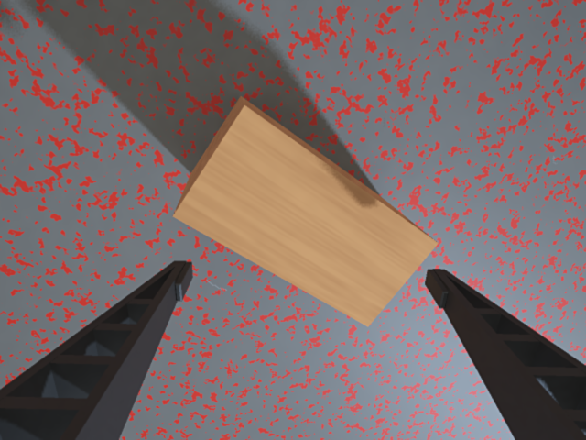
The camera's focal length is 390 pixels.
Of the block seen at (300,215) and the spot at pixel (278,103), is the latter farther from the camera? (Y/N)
Y
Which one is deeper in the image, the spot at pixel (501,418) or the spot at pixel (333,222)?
spot at pixel (501,418)
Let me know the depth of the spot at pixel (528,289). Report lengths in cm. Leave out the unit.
27.4
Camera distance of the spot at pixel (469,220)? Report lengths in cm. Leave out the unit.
24.7
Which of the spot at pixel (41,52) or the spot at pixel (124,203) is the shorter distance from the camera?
spot at pixel (41,52)
